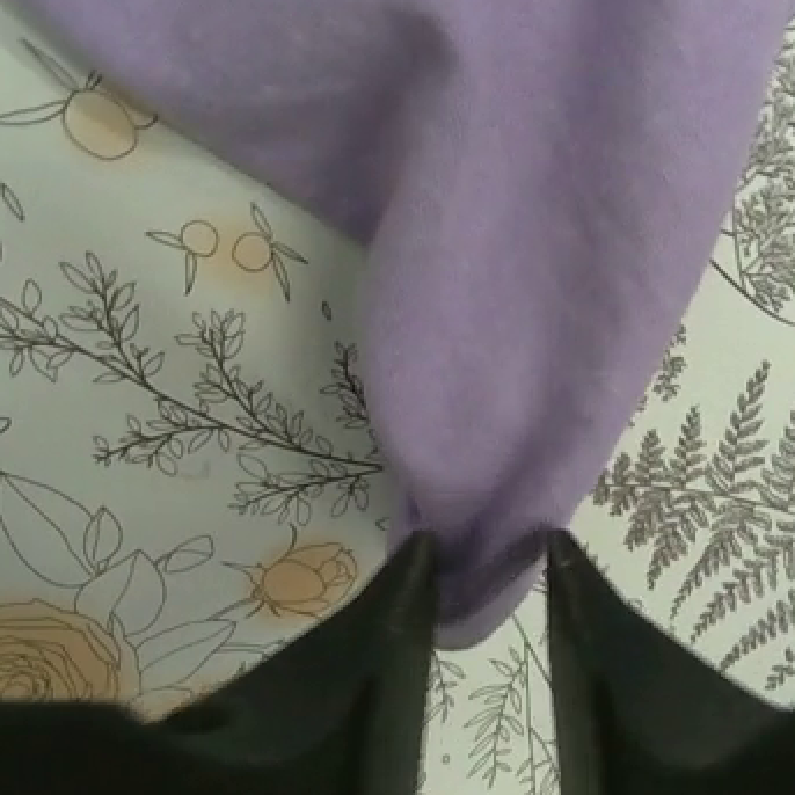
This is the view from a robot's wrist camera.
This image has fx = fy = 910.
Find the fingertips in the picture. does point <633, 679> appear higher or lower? In the picture, point <633, 679> appears lower than the fingertips.
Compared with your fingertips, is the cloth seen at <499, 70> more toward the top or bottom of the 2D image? The cloth seen at <499, 70> is nearer the top of the 2D image than the fingertips.
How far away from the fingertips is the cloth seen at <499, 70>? Around 73 mm to the cloth seen at <499, 70>.
